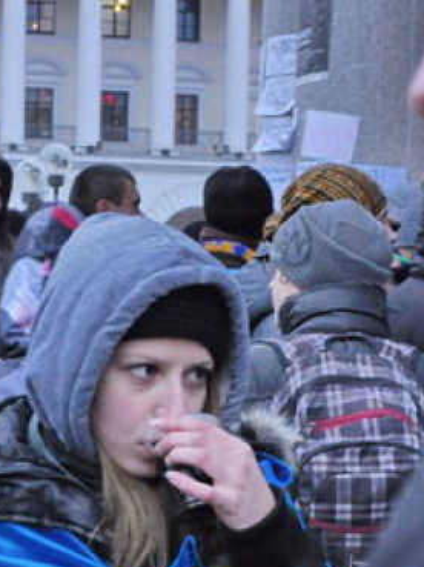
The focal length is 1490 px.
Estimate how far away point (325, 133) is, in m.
6.215
